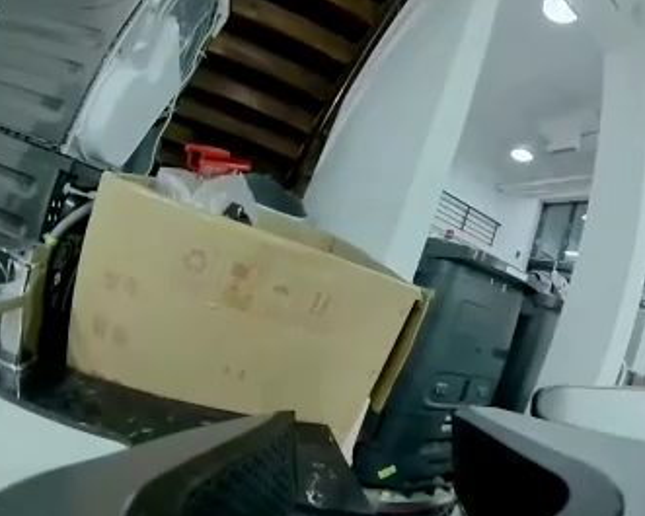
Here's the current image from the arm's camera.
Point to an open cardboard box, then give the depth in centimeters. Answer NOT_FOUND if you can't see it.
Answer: [246, 316], 41.7 centimetres
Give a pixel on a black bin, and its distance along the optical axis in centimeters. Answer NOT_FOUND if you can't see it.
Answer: [470, 335], 91.2 centimetres
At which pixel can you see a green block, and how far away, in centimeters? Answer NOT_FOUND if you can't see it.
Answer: NOT_FOUND
